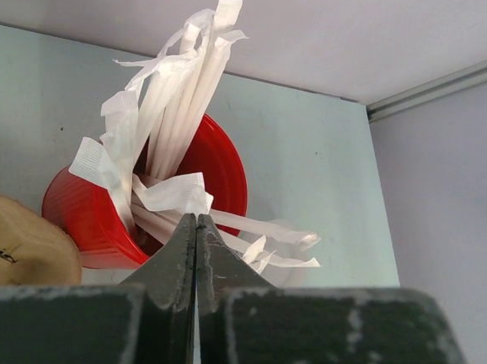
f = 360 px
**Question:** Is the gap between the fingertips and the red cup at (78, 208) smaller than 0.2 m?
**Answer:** yes

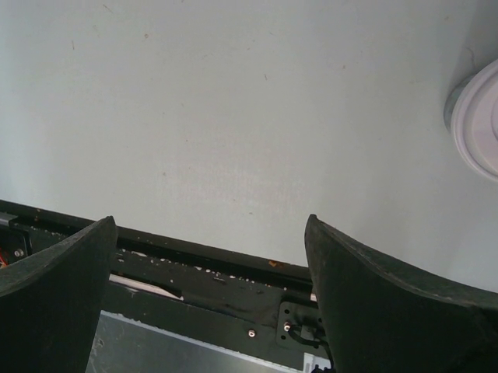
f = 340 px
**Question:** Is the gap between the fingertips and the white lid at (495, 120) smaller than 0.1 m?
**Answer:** no

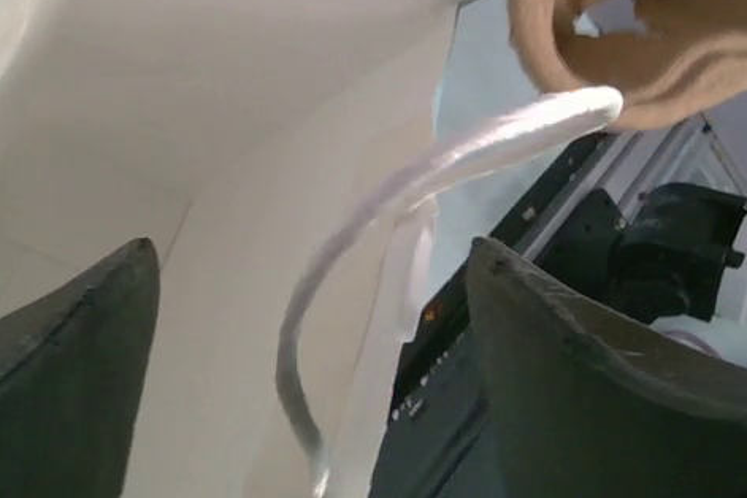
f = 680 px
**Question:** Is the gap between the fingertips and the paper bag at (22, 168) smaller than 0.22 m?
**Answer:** no

